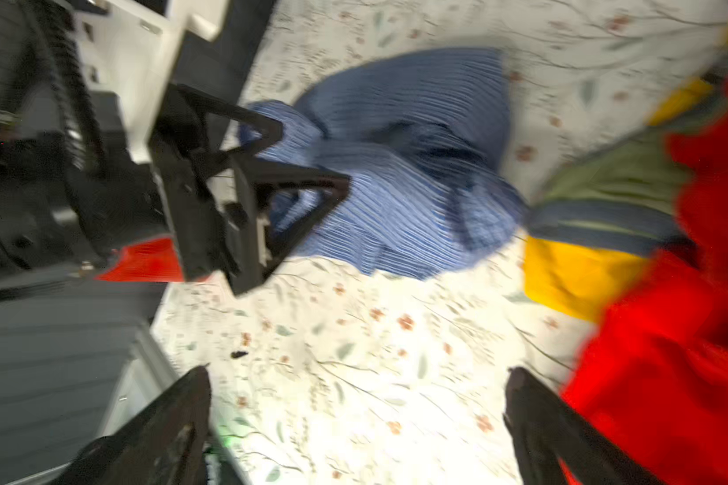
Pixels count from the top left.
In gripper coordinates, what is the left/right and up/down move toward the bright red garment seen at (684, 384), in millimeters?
It's 171 millimeters to the right and 57 millimeters down in the gripper's frame.
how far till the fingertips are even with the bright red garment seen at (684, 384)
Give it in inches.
Roughly 1.5 inches ahead of the tips.
